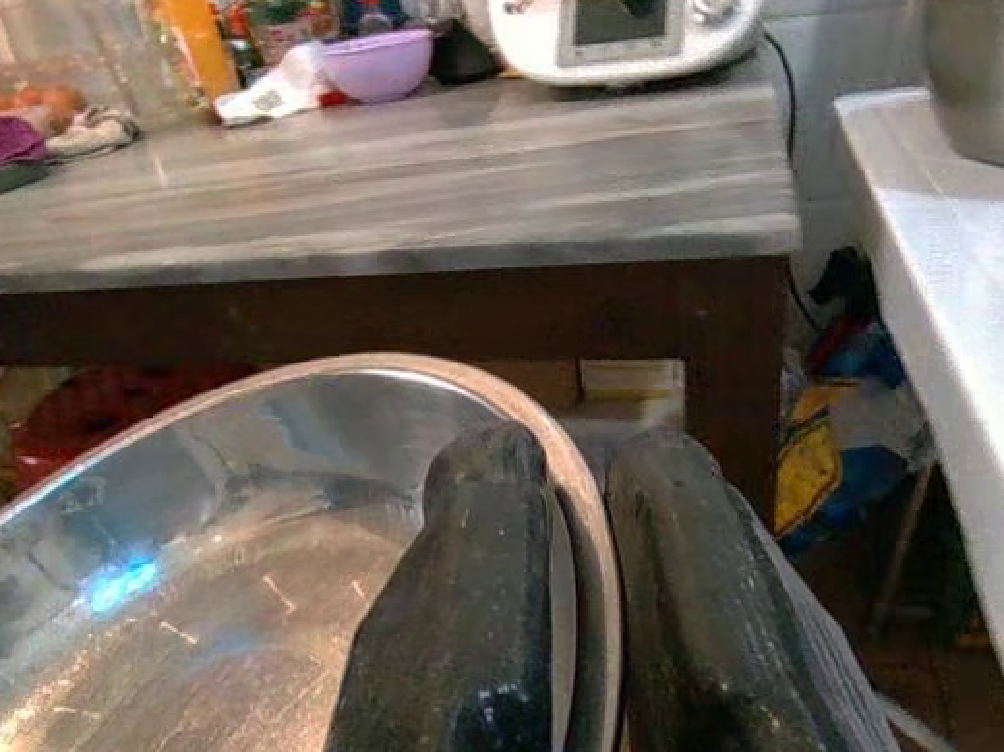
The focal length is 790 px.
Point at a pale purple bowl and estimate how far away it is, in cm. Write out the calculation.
Location: (380, 66)
Edges: (328, 76), (429, 59)
Apparent size = √((429 − 328)² + (76 − 59)²) = 102 px
Actual size ≈ 11.8 cm
Depth = focal length × actual size ÷ apparent size = 790 × 11.8 ÷ 102 = 91.4 cm
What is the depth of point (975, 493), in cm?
24.0
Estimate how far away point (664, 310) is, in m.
0.462
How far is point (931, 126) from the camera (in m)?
0.544
